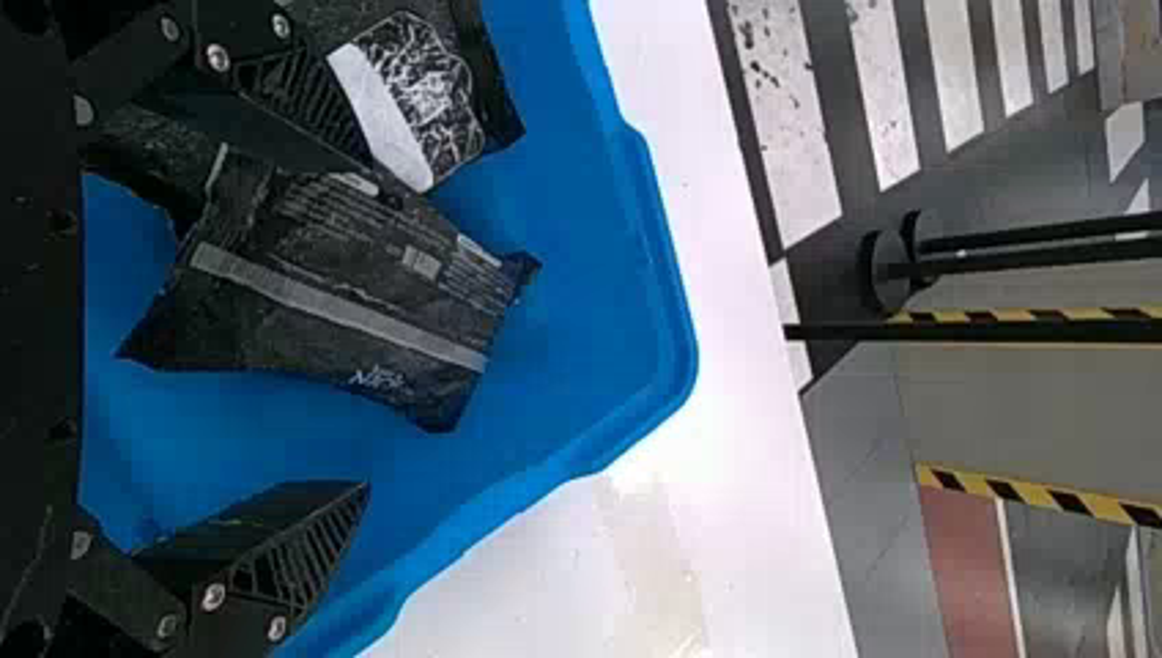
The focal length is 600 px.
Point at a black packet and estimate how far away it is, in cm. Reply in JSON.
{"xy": [332, 289], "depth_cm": 18.1}
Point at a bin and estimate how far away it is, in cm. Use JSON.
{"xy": [195, 437], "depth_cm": 20.7}
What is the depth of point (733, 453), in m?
0.405
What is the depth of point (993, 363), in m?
2.031
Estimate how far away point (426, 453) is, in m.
0.236
